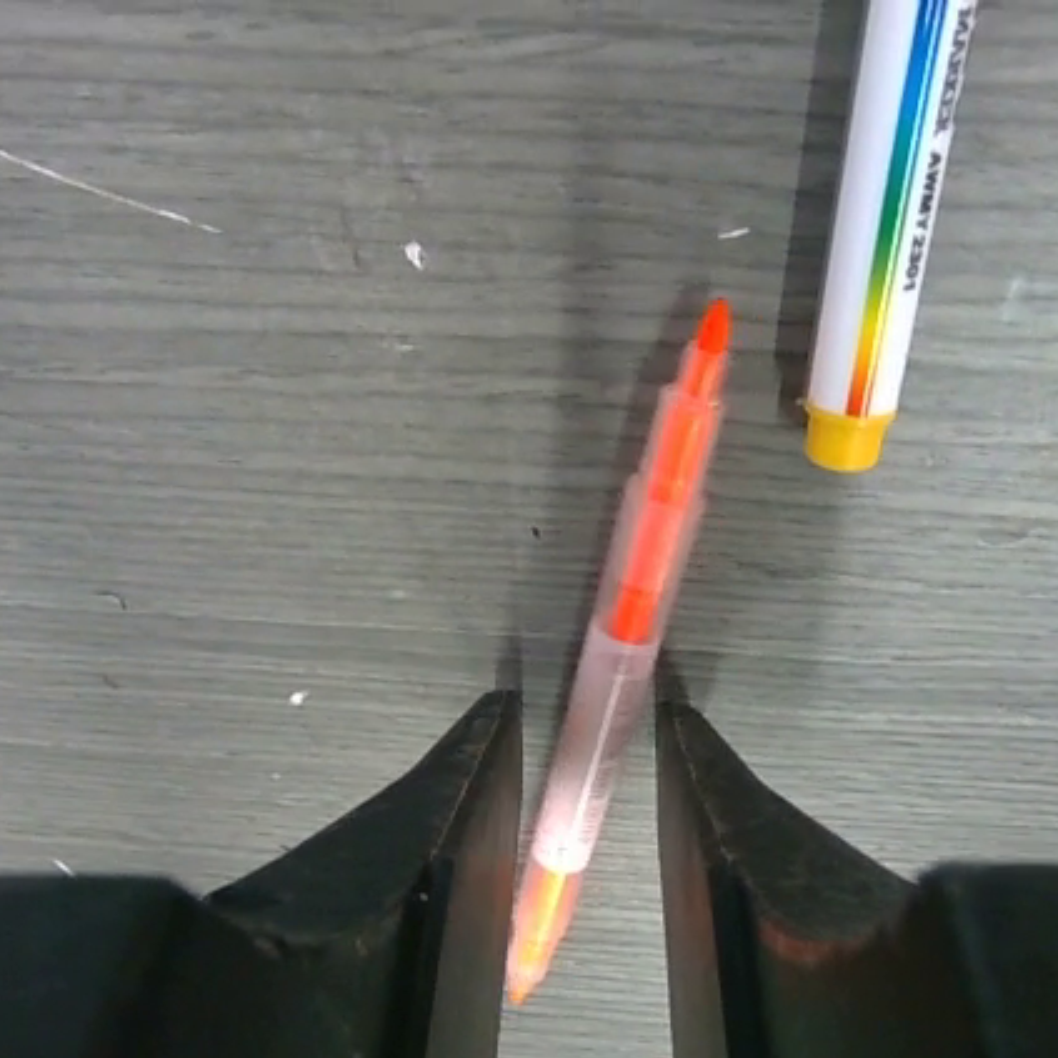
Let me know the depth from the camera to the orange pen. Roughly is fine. 13 cm
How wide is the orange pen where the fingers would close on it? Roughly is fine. 1 cm
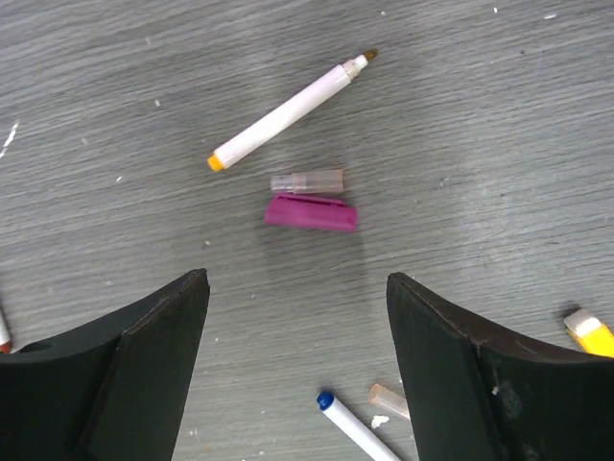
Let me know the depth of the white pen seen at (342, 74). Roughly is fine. 16 cm
